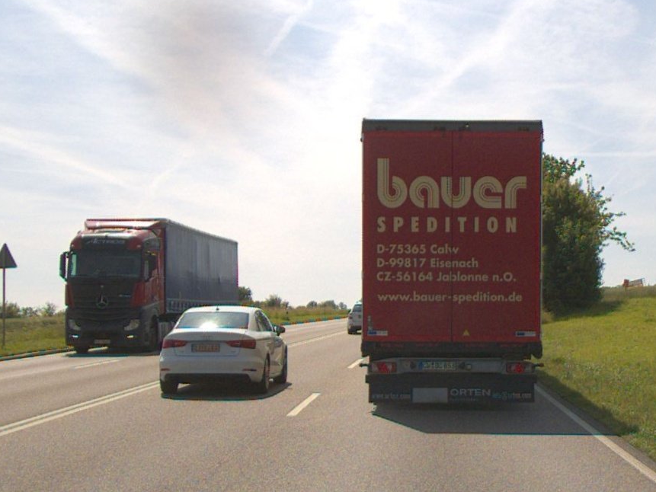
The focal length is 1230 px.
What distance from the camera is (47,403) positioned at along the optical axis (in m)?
18.9

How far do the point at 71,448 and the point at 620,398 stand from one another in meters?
9.38

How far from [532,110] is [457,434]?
4852 millimetres

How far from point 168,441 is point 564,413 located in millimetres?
5780

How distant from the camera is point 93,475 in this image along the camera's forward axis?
10863mm

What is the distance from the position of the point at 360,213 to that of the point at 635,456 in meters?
6.19

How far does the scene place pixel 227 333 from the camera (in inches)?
733

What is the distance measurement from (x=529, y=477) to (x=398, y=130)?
7.34 metres

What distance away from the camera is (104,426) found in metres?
15.2

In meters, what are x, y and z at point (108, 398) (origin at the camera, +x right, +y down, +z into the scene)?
(-3.41, 2.28, 19.46)

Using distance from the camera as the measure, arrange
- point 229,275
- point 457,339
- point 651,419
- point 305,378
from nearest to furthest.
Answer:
point 651,419 < point 457,339 < point 305,378 < point 229,275

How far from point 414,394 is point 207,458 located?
5442 millimetres

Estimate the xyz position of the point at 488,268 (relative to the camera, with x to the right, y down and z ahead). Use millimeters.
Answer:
(2221, 292, 16925)

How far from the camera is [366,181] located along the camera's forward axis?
17.0 m

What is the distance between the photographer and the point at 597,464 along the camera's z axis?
11278mm

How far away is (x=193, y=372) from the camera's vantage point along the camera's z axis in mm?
18536

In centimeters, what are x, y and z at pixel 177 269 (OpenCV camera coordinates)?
(-505, 76, 4189)

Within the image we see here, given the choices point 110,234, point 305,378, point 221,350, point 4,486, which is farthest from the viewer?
point 110,234

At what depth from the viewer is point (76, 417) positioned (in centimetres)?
1620

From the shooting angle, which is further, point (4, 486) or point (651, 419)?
point (651, 419)

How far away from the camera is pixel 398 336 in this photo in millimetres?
16835

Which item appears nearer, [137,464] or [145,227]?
[137,464]

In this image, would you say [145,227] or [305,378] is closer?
[305,378]
